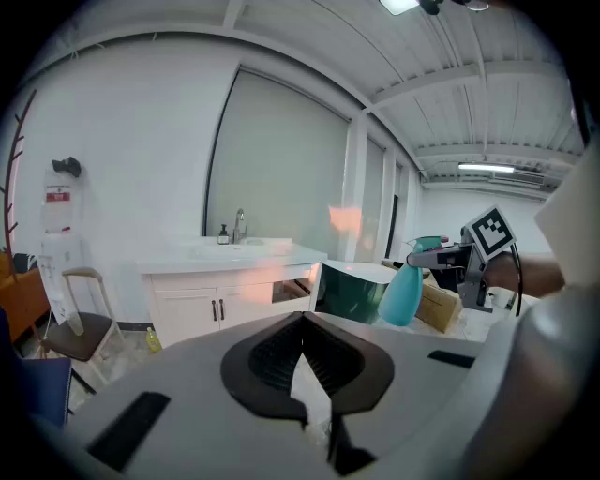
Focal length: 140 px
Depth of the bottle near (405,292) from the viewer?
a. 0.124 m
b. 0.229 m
b
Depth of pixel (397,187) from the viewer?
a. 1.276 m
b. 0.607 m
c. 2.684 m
c
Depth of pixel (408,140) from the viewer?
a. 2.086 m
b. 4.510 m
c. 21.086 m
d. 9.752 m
a
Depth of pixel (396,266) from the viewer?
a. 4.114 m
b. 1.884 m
b
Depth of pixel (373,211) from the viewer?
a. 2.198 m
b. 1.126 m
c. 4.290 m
a
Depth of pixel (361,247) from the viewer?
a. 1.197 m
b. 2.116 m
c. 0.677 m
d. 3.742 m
b
